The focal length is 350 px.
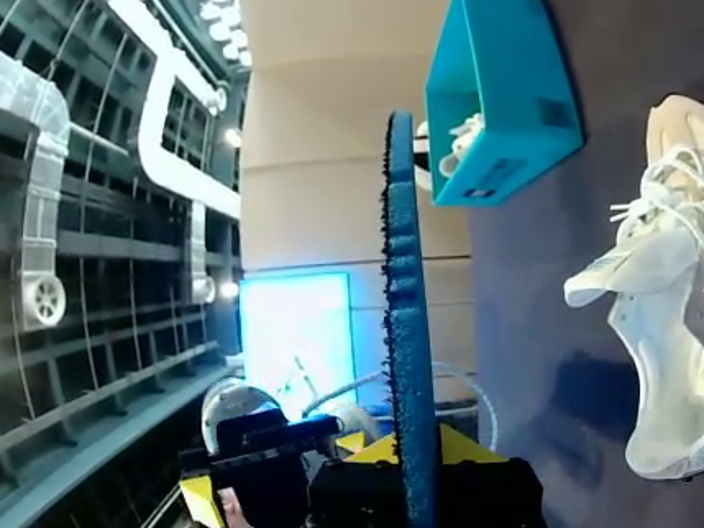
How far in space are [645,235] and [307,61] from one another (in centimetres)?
252.0

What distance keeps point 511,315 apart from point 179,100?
6.281m

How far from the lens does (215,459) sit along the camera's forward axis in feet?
0.718

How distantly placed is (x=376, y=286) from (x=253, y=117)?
1417 mm

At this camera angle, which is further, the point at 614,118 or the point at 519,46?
the point at 519,46

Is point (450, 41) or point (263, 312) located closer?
point (450, 41)

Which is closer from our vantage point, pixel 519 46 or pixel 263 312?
pixel 519 46

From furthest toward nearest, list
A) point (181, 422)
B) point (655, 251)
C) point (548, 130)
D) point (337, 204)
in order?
point (181, 422)
point (337, 204)
point (548, 130)
point (655, 251)

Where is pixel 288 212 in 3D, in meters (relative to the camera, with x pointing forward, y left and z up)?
(2.105, 0.401, 0.320)

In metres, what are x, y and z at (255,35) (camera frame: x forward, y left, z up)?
(1.898, 0.733, 1.528)

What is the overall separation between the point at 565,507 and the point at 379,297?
165.9 cm

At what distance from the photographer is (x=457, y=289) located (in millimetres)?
2011

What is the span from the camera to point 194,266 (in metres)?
5.686

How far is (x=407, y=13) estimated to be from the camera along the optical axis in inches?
71.05

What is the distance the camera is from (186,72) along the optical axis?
4.393 meters

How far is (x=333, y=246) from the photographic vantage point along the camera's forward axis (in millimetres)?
2074

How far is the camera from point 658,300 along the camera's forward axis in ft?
0.550

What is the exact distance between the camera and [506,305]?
2.217ft

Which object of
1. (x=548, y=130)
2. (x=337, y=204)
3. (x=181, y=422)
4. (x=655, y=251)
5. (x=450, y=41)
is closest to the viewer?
(x=655, y=251)

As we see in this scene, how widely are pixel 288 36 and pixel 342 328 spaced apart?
6.340ft

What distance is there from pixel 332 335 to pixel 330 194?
841 millimetres

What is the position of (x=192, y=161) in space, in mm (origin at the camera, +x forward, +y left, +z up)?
(5646, 2955, 1876)

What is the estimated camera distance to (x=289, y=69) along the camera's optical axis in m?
2.157
